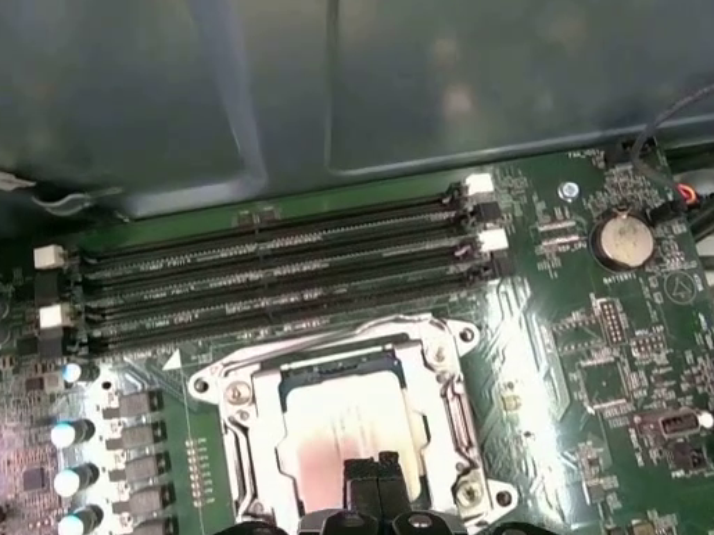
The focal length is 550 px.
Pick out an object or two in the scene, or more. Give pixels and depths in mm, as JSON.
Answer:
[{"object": "cpu", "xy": [343, 430], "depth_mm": 180}, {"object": "capacitors", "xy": [75, 481], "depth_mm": 170}, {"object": "cover", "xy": [347, 361], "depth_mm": 187}]

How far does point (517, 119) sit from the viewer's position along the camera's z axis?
0.604 feet

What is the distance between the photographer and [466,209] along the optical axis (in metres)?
0.194

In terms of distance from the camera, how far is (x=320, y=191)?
20.4 centimetres

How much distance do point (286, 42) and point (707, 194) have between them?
198 mm

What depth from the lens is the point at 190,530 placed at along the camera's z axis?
178 millimetres

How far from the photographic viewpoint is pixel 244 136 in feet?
0.525

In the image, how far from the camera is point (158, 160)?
16.5cm

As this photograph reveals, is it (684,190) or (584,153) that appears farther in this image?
(584,153)

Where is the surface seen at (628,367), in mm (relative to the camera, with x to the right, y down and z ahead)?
(98, 36, 200)

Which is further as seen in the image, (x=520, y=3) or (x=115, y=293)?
(x=115, y=293)

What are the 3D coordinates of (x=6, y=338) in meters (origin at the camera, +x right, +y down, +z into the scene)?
(-0.121, 0.025, 0.185)

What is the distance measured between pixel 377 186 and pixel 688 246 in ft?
0.398

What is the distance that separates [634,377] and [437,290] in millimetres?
78

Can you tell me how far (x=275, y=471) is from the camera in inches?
6.98

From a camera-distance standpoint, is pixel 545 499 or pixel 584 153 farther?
pixel 584 153

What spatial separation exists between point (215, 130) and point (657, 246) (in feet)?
0.549

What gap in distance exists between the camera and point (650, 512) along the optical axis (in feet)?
0.624
